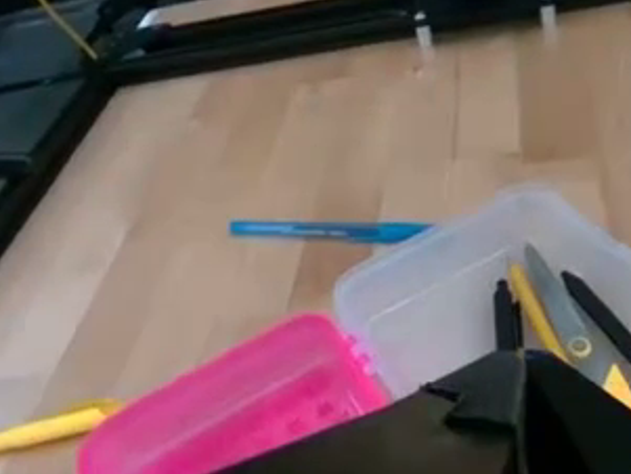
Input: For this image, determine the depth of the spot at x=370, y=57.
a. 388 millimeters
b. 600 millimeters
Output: b. 600 millimeters
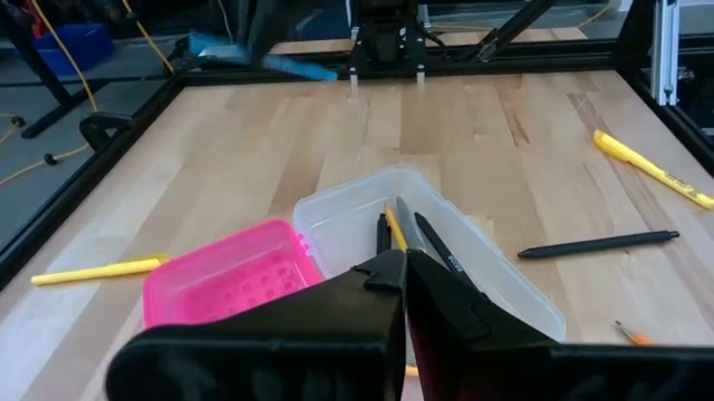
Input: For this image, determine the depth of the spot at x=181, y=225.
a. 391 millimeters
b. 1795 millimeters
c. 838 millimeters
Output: a. 391 millimeters
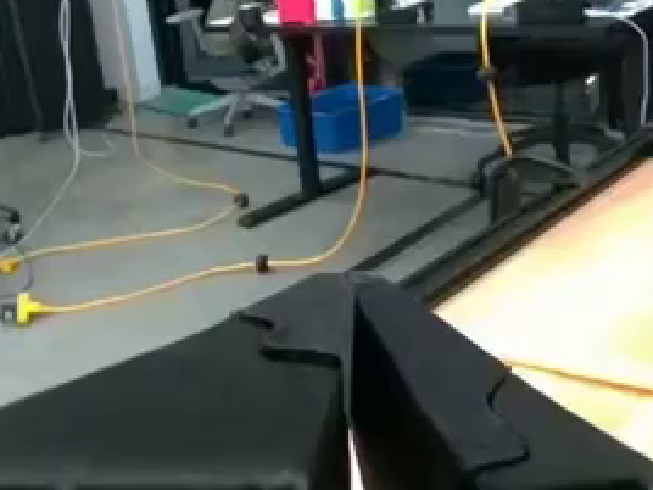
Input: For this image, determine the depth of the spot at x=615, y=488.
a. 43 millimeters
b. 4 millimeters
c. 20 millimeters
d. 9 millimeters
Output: a. 43 millimeters
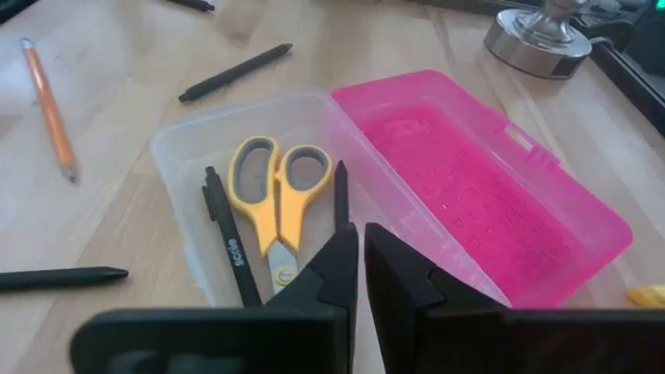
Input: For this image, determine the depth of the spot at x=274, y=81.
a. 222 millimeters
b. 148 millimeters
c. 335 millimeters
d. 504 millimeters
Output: c. 335 millimeters
